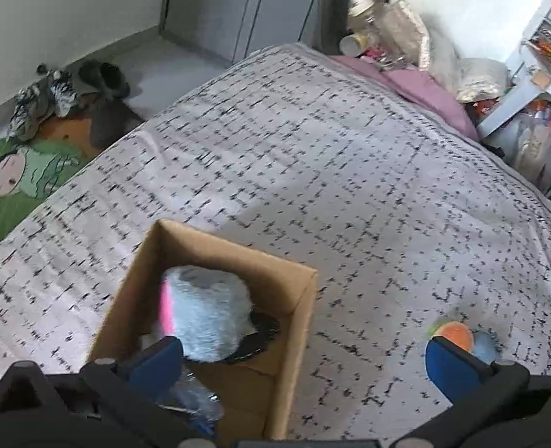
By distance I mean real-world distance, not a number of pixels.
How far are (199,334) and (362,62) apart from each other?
30.01 inches

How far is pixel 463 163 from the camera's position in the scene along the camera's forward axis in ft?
2.08

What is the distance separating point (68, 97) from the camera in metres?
1.09

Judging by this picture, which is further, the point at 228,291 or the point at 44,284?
the point at 44,284

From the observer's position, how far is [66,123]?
1.11m

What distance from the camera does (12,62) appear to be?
0.98 m

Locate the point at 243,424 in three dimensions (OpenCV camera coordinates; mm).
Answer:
(-33, 184, 308)

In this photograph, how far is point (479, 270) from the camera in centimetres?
47.6

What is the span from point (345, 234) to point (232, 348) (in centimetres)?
23.1

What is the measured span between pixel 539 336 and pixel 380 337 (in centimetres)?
28.1

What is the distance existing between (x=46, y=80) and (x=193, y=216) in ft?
3.59

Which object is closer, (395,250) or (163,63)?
(395,250)

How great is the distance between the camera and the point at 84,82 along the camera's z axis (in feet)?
4.07

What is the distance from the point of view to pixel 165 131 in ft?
1.67

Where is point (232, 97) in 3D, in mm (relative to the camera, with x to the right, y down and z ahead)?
(-74, -210, 592)

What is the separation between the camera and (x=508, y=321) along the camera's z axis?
0.44 meters

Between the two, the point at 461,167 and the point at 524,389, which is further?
the point at 461,167

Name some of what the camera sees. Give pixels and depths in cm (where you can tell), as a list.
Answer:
- green cartoon floor mat (5, 186): 91.1 cm
- open cardboard box (299, 312)
